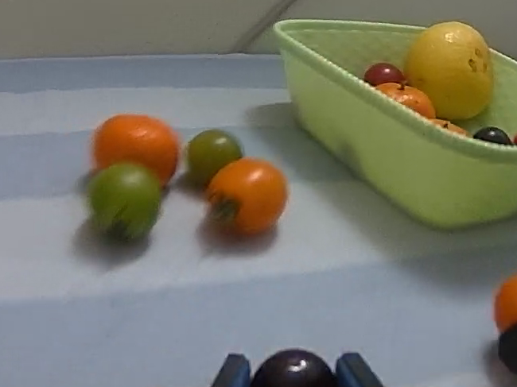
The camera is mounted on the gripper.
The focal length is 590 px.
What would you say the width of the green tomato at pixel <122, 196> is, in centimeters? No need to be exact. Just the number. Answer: 3
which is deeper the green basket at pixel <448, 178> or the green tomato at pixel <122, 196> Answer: green basket
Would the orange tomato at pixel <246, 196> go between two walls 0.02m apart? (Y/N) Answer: N
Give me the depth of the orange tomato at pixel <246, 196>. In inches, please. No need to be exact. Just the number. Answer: 9
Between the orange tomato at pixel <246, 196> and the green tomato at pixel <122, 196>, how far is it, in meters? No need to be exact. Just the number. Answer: 0.05
